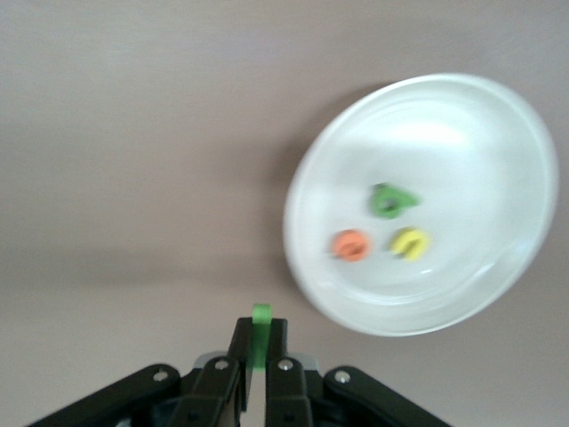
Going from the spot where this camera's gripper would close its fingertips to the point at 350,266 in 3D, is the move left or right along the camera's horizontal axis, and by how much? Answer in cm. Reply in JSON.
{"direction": "right", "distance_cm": 6.2}

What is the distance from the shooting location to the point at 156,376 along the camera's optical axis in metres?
0.107

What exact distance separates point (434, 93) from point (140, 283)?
258mm

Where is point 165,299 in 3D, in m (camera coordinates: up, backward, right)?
(-0.069, -0.278, -0.098)

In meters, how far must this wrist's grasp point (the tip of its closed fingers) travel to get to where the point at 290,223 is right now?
0.092

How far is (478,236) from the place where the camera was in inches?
11.01

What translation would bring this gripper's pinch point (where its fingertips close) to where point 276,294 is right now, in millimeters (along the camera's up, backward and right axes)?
(-6, -122, 2)

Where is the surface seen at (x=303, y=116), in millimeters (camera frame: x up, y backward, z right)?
(69, -242, 12)

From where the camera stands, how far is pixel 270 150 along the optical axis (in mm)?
247

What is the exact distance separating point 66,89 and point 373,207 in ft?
0.741

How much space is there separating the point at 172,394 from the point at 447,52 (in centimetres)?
25.9

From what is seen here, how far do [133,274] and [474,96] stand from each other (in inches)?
11.01

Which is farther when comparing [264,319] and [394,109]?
[394,109]

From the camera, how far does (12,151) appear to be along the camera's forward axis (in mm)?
231

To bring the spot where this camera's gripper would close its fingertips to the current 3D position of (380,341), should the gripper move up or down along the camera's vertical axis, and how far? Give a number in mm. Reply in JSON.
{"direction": "down", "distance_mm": 55}

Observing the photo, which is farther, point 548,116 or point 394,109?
point 548,116

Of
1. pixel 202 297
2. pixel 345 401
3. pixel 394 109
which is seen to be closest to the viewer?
pixel 345 401

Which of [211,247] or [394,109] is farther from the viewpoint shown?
[211,247]

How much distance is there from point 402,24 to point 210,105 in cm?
14.0

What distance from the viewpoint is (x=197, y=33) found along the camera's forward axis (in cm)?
21.9

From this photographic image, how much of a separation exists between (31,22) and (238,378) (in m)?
0.241

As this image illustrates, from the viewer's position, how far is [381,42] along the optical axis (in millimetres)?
230

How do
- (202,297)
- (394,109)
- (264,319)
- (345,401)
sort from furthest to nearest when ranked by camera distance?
(202,297) → (394,109) → (264,319) → (345,401)

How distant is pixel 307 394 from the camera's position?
10.3cm

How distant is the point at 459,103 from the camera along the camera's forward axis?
23.6 centimetres

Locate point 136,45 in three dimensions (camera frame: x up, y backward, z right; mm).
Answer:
(108, -218, -96)

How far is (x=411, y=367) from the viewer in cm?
32.6
